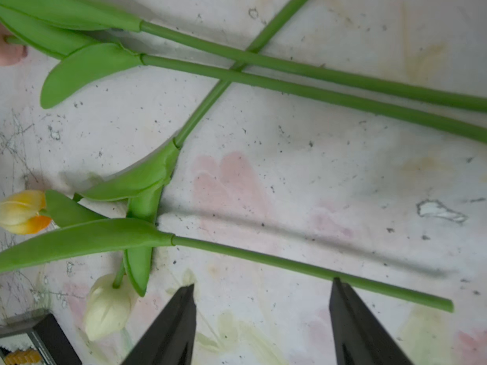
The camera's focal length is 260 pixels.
[request] How far apart are the jaw tips and the yellow tulip located at <16, 212> in meters?
[reply] Around 0.214m, I'd say.
